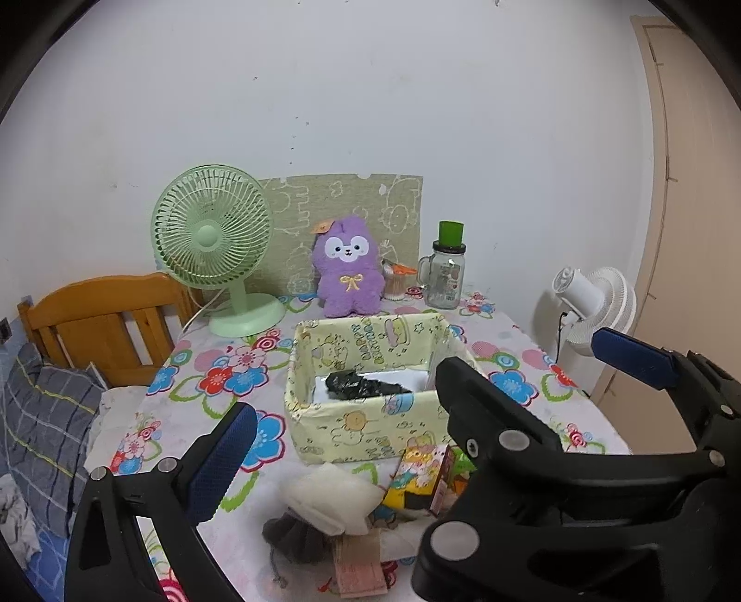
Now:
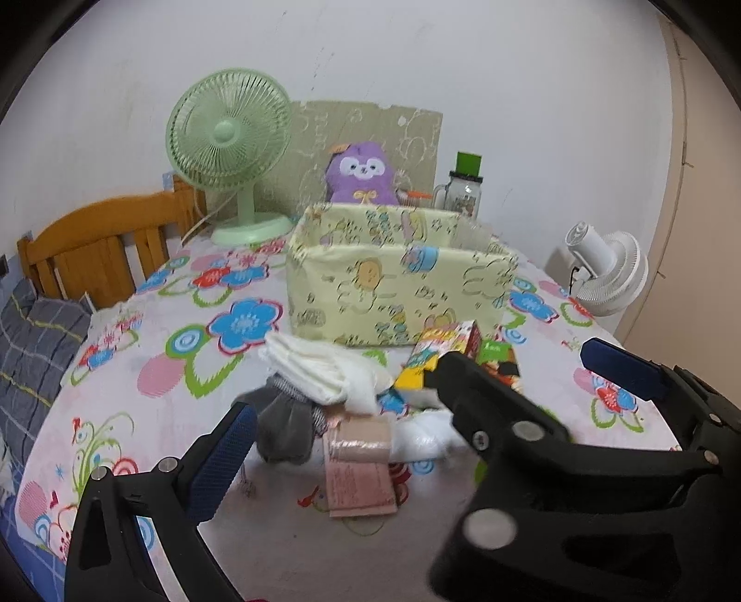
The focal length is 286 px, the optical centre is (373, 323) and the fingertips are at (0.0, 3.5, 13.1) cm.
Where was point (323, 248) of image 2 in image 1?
[315, 407]
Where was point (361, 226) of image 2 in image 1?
[348, 338]
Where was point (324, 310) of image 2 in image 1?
[322, 447]
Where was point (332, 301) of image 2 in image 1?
[328, 441]
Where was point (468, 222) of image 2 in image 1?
[447, 324]
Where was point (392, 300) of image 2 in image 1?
[377, 434]
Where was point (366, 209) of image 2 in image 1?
[351, 322]
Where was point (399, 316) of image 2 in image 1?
[385, 442]
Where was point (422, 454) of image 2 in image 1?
[405, 553]
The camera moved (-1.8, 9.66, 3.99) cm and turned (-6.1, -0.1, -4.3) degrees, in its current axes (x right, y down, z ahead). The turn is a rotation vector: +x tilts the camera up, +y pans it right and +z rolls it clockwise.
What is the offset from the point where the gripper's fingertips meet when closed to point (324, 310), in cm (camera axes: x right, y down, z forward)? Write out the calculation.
In image 1: (322, 447)
Lens distortion: too large to triangulate
Depth by eye ≈ 22.4 cm
Right of the camera = (x - centre x) * depth / focal length = (324 - 373) * 22.4 / 286 = -3.8 cm
Down from the camera = (y - centre y) * depth / focal length = (310 - 323) * 22.4 / 286 = -1.0 cm
Offset = (right, down, depth) - fingertips = (-3.8, -1.0, 22.4) - (0.0, 3.5, 13.1) = (-3.8, -4.5, 9.3) cm
If I closed now, would that point be between the fingertips? no
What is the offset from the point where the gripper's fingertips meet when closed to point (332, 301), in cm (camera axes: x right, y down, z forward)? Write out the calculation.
In image 1: (328, 441)
Lens distortion: too large to triangulate
Depth by eye ≈ 21.9 cm
Right of the camera = (x - centre x) * depth / focal length = (332 - 373) * 21.9 / 286 = -3.1 cm
Down from the camera = (y - centre y) * depth / focal length = (301 - 323) * 21.9 / 286 = -1.7 cm
Offset = (right, down, depth) - fingertips = (-3.1, -1.7, 21.9) - (0.0, 3.5, 13.1) = (-3.1, -5.2, 8.8) cm
If I closed now, would that point be between the fingertips? no
